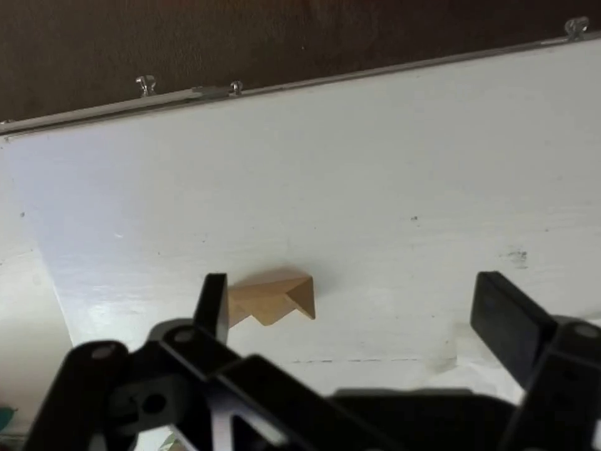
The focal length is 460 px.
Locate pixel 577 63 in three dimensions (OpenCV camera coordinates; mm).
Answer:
(136, -80, 238)

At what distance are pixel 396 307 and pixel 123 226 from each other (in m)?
0.19

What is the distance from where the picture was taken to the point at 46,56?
1179 mm

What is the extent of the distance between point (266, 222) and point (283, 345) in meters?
0.09

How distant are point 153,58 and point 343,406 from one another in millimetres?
1205

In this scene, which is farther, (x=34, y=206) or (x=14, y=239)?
(x=14, y=239)

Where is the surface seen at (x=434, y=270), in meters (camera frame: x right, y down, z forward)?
(0.081, 0.027, 0.287)

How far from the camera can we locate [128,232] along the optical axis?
1.027 feet

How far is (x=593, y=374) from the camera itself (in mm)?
96

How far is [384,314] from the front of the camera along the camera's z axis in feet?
0.99

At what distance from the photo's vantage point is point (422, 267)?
288 millimetres

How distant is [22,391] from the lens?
2.236 feet

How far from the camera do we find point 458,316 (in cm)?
29.6

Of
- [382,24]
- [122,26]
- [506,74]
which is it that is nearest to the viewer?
[506,74]

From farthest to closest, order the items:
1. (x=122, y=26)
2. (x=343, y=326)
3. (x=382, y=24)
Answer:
(x=122, y=26) > (x=382, y=24) > (x=343, y=326)

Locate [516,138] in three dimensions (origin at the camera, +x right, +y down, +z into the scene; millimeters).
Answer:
(114, -46, 254)

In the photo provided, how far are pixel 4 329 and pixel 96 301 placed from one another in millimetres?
423

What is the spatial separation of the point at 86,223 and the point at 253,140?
0.458 ft

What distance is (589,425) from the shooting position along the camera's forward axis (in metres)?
0.08

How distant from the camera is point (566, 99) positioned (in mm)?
244

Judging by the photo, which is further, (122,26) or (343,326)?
(122,26)

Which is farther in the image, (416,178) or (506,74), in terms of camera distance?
(416,178)

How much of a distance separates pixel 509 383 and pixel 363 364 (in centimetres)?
9.0
